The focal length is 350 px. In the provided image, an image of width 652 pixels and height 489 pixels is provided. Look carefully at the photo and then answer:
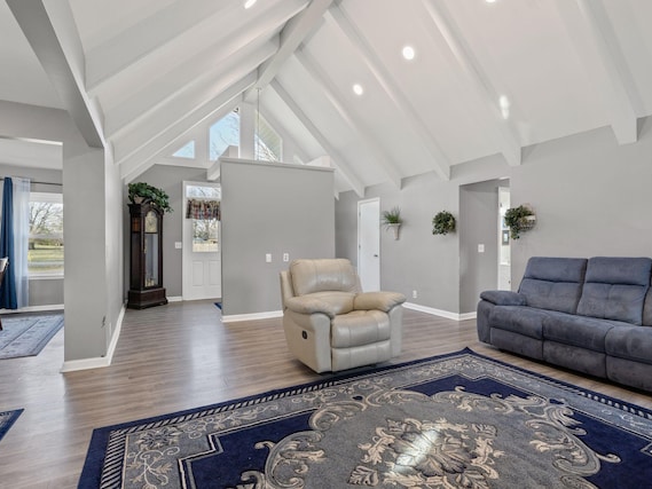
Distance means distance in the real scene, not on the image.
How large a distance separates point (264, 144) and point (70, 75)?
656 cm

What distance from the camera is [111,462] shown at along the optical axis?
1.90 metres

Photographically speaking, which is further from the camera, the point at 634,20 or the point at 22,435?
the point at 634,20

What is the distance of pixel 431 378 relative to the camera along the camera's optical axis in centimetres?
294

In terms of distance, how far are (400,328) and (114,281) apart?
354 centimetres

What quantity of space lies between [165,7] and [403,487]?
329 cm

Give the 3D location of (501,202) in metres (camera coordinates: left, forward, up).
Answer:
(-3.03, 5.85, 0.73)

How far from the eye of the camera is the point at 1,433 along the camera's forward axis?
223 centimetres

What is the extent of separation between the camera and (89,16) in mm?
2096

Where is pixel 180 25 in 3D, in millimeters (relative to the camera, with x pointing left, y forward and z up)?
(1051, 2554, 1585)

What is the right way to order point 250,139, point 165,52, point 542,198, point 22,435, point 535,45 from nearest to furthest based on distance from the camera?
point 22,435 → point 165,52 → point 535,45 → point 542,198 → point 250,139

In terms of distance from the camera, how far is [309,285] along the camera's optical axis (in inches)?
139

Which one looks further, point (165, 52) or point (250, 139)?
point (250, 139)

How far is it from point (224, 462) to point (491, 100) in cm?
439

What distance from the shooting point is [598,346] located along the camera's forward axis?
2807 mm

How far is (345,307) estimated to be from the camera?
3.46m

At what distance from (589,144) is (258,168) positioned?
14.2ft

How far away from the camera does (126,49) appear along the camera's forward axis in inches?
95.5

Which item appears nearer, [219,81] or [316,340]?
[316,340]

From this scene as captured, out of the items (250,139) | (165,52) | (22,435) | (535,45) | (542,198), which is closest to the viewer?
(22,435)

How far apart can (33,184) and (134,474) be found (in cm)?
626

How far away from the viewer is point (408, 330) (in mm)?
4608

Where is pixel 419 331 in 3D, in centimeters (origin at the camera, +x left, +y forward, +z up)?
(-125, 456, -116)
